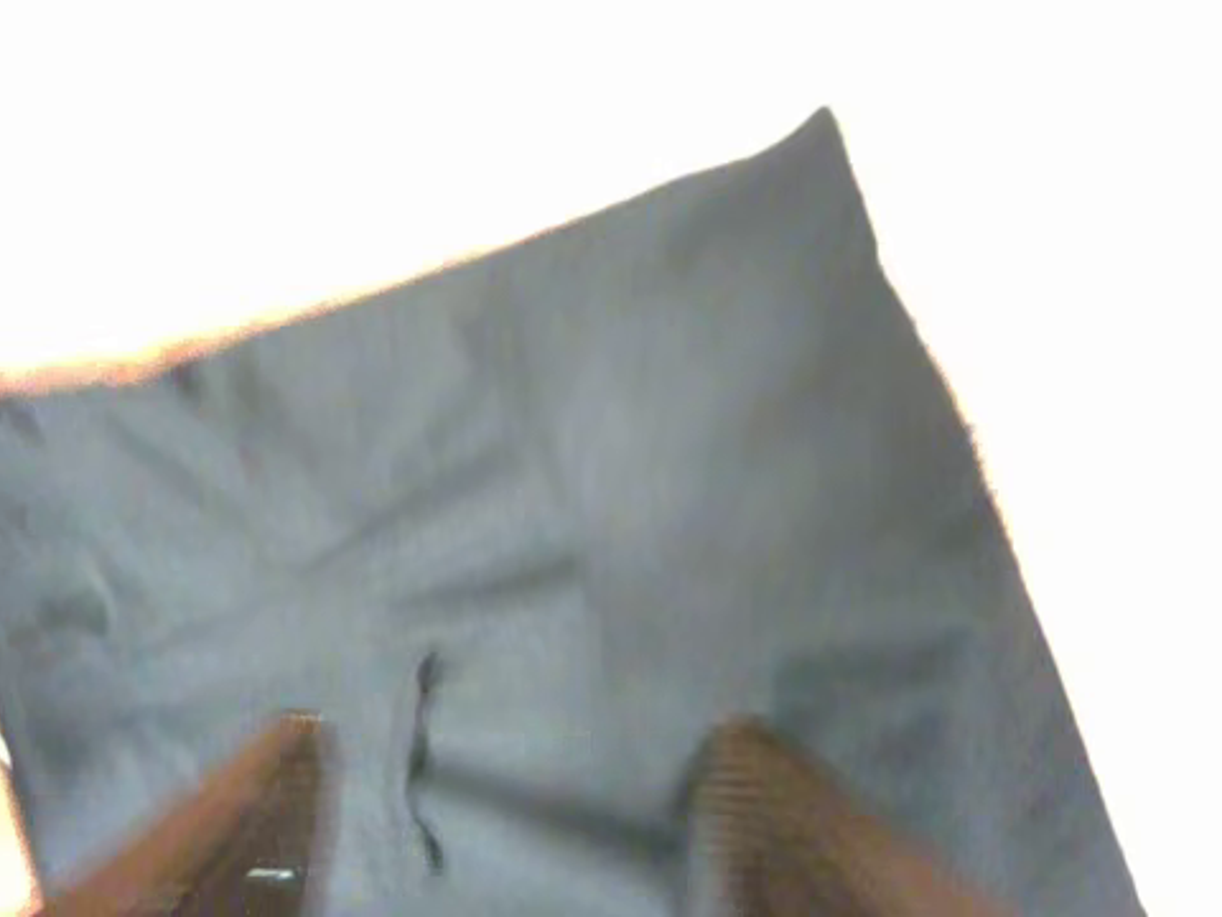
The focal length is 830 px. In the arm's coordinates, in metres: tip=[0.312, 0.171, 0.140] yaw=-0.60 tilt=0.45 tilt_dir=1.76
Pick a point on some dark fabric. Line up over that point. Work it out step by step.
Dark fabric: pixel (551, 513)
Going straight down, the gripper lands at: (686, 525)
Offset right in the picture ≈ -0.040 m
Offset up in the picture ≈ 0.000 m
Picture right, in the arm's axes = (cos(yaw), sin(yaw)) = (cos(-0.60), sin(-0.60)) = (0.825, -0.565)
Picture up, in the arm's axes = (-sin(yaw), cos(yaw)) = (0.565, 0.825)
Move = offset right × picture right + offset up × picture up = -0.040 × (0.825, -0.565) + 0.000 × (0.565, 0.825) = (-0.033, 0.023) m
New position = tip + move = (0.312, 0.171) + (-0.033, 0.023) = (0.279, 0.194) m
Distance to move = √((-0.033)² + 0.023²) = 0.040 m
Lined up already (within 0.02 m)? 0.040 ≥ 0.02, so no
